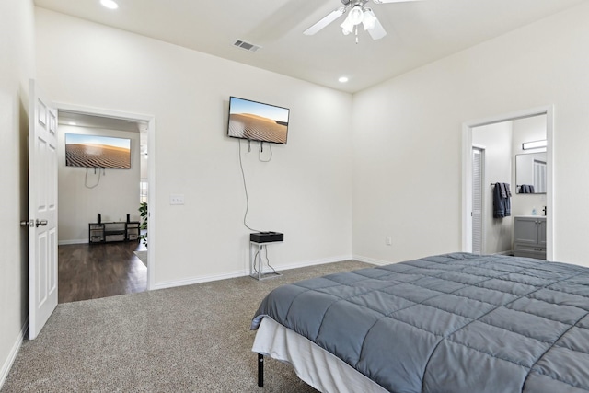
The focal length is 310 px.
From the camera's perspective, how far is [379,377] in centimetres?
106

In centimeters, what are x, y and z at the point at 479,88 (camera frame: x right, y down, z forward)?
(223, -129, 372)

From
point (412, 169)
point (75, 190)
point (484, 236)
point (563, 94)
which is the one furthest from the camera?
point (75, 190)

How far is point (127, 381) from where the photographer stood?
1.81 m

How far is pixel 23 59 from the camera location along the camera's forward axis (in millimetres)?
2449

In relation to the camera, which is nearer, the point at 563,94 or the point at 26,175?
the point at 26,175

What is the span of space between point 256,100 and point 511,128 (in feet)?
15.7

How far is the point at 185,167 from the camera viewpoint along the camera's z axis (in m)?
3.87

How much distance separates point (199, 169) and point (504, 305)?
3482 millimetres

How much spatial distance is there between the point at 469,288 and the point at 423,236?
2.95 m

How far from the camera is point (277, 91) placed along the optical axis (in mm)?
4637

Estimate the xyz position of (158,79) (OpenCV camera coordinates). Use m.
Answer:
(-1.62, -1.39, 3.70)

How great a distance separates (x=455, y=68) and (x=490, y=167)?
7.74 feet

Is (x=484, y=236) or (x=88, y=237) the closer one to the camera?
(x=484, y=236)

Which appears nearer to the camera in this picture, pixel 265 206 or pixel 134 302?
pixel 134 302

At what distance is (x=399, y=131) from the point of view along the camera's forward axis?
4668 mm

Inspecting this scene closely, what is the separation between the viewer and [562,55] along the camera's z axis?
3070 mm

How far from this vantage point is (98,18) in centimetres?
324

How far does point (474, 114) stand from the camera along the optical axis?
12.5ft

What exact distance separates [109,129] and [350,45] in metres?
6.58

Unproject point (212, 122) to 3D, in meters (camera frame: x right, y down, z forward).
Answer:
(-1.08, -0.96, 4.05)

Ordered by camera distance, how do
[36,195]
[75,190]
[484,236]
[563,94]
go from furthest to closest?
1. [75,190]
2. [484,236]
3. [563,94]
4. [36,195]

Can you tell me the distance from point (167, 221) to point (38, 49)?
212cm
